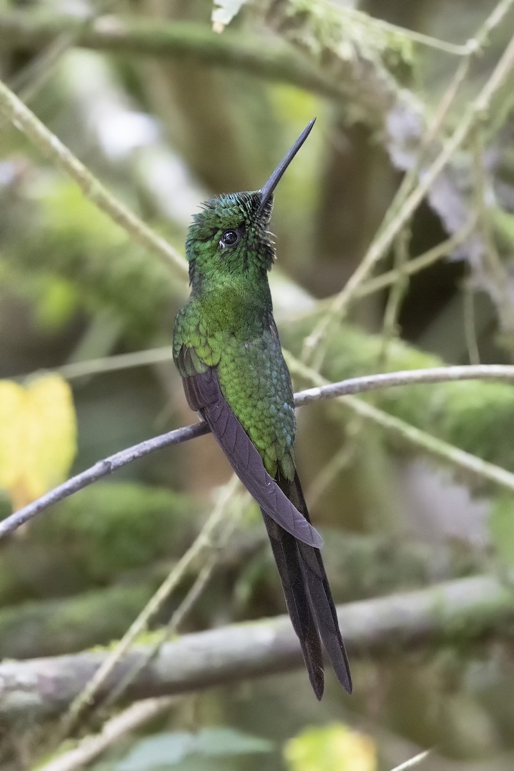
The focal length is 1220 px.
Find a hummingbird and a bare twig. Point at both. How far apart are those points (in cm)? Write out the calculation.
Hummingbird: at (257, 396), depth ~ 28.6 cm
Bare twig: at (147, 612), depth ~ 33.7 cm
Offset across the image ~ 6.7 cm
Depth offset = 33.7 - 28.6 = 5.1 cm
Total distance = sqrt(offset across the image**2 + depth offset**2) = sqrt(6.7**2 + 5.1**2) = 8.4 cm
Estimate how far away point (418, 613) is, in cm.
43.8
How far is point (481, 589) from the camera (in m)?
0.46
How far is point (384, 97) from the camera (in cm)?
45.2
